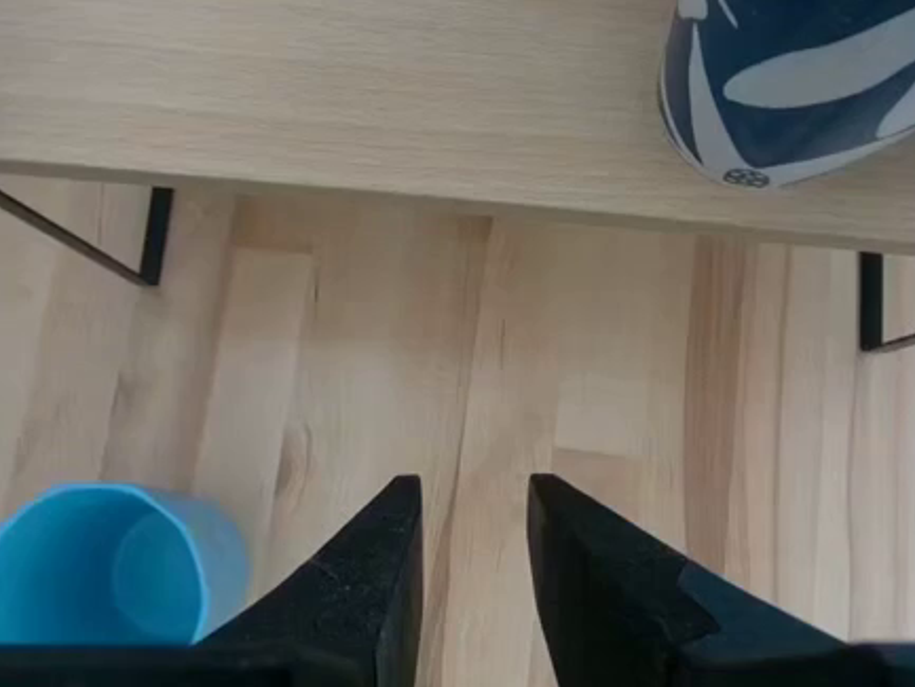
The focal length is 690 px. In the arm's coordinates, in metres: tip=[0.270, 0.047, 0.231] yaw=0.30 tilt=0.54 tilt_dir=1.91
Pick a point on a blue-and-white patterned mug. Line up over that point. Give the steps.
Blue-and-white patterned mug: at (806, 79)
Going straight down, the gripper lands at: (450, 504)
Offset right in the image: about 0.082 m
Offset up in the image: about 0.100 m
Image right, in the arm's axes = (cos(yaw), sin(yaw)) = (cos(0.30), sin(0.30)) = (0.955, 0.296)
Image up, in the arm's axes = (-sin(yaw), cos(yaw)) = (-0.296, 0.955)
Move = offset right * image right + offset up * image up = 0.082 * (0.955, 0.296) + 0.100 * (-0.296, 0.955) = (0.049, 0.120) m
Target = tip + move = (0.270, 0.047) + (0.049, 0.120) = (0.319, 0.167) m
Distance to move = sqrt(0.049^2 + 0.120^2) = 0.130 m
Lined up to begin with (within 0.02 m)? 0.130 >= 0.02, so no
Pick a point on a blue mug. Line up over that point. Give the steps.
Blue mug: at (115, 567)
Going straight down, the gripper lands at: (450, 504)
Offset right in the image: about -0.170 m
Offset up in the image: about -0.032 m
Image right, in the arm's axes = (cos(yaw), sin(yaw)) = (cos(0.30), sin(0.30)) = (0.955, 0.296)
Image up, in the arm's axes = (-sin(yaw), cos(yaw)) = (-0.296, 0.955)
Move = offset right * image right + offset up * image up = -0.170 * (0.955, 0.296) + (-0.032) * (-0.296, 0.955) = (-0.153, -0.081) m
Target = tip + move = (0.270, 0.047) + (-0.153, -0.081) = (0.117, -0.034) m
Distance to move = sqrt((-0.153)^2 + (-0.081)^2) = 0.173 m
Lined up to begin with (within 0.02 m)? 0.173 >= 0.02, so no
